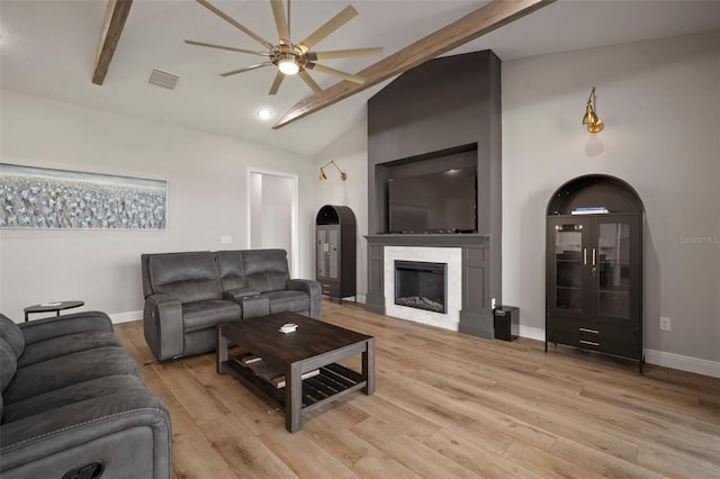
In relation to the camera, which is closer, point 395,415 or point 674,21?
point 395,415

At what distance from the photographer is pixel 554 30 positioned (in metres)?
3.13

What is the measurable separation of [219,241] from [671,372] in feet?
18.7

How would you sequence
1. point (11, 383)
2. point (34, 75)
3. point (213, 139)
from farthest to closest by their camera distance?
point (213, 139)
point (34, 75)
point (11, 383)

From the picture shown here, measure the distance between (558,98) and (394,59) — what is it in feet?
6.07

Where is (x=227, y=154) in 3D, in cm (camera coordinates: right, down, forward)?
(-221, -142, 546)

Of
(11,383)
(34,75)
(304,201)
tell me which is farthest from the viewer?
(304,201)

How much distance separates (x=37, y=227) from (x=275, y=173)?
10.9 feet

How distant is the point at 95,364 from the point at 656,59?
16.1 feet

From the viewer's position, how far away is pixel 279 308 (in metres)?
3.70

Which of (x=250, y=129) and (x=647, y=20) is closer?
(x=647, y=20)

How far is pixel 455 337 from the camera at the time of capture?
3824mm

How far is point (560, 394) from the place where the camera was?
247cm

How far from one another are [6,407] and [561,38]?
4.81 metres

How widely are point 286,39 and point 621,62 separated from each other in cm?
318

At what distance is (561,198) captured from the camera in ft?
11.3

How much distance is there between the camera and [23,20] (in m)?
2.81

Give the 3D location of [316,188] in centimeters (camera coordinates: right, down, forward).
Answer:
(-89, -105, 670)

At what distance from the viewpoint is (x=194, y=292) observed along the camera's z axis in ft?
11.7

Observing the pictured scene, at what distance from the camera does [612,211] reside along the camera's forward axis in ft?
10.3

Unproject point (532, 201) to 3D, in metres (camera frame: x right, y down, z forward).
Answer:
(1.99, -0.43, 3.77)

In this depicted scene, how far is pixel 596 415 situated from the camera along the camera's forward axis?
85.8 inches

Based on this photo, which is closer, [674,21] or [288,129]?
[674,21]
